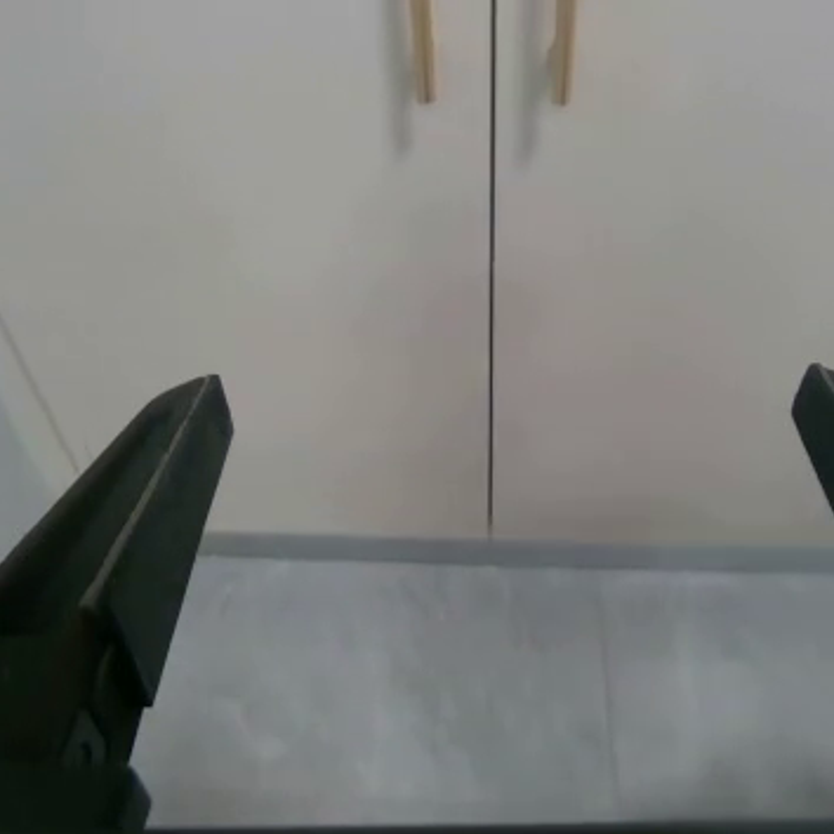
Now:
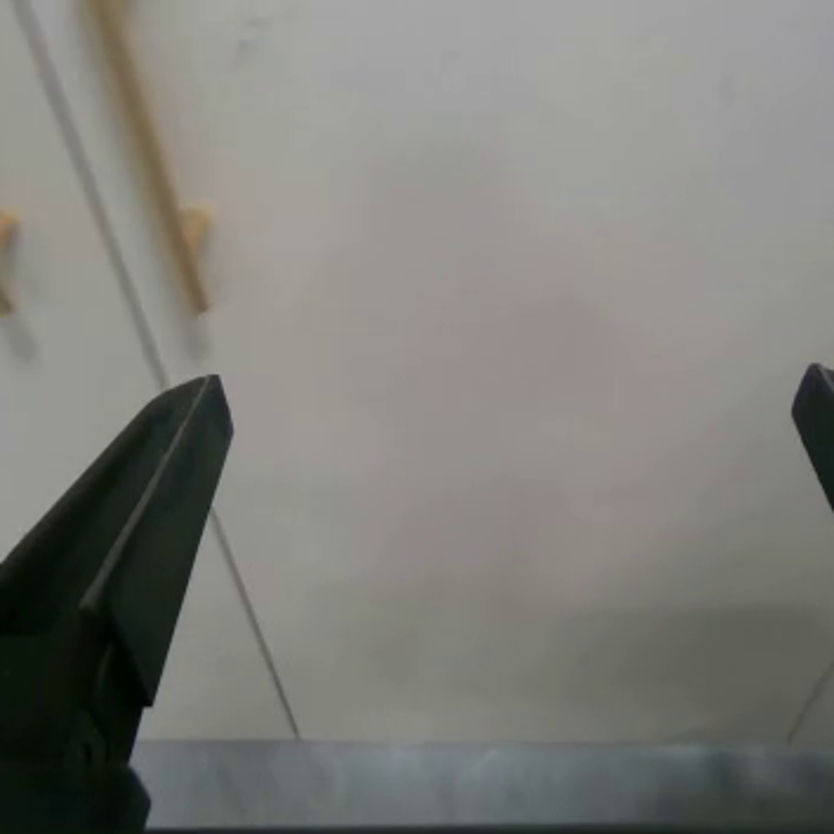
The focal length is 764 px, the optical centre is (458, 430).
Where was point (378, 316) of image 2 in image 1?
[668, 114]
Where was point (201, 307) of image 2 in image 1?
[562, 101]
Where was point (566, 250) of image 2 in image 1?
[802, 67]
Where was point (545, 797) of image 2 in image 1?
[664, 602]
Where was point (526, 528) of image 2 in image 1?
[721, 303]
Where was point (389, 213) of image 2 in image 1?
[697, 35]
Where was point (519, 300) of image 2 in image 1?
[763, 104]
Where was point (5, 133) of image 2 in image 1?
out of view
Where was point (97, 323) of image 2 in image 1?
[478, 116]
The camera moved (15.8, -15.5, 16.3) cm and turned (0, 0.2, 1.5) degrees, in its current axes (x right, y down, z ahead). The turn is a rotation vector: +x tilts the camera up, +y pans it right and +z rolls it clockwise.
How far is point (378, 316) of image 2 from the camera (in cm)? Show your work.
In image 1: (668, 114)
Lens distortion: small
Without the rotation = (668, 114) rotated by (0, -0.2, -1.5) degrees = (657, 109)
Parallax in x = 657 − 378 = 279 px
Pixels from centre = 657 − 458 = 199 px
Depth = (focal length × move right − pixels from centre × move ahead) ÷ parallax = (764 × 15.8 − 199 × 16.3) ÷ 279 = (12071.2 − 3243.7) ÷ 279 = 8827.5 ÷ 279 = 31.6 cm
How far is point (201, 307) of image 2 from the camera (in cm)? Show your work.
In image 1: (562, 101)
Lens distortion: small
Without the rotation = (562, 101) rotated by (0, -0.2, -1.5) degrees = (551, 99)
Parallax in x = 551 − 201 = 350 px
Pixels from centre = 551 − 458 = 93 px
Depth = (focal length × move right − pixels from centre × move ahead) ÷ parallax = (764 × 15.8 − 93 × 16.3) ÷ 350 = (12071.2 − 1515.9) ÷ 350 = 10555.3 ÷ 350 = 30.2 cm
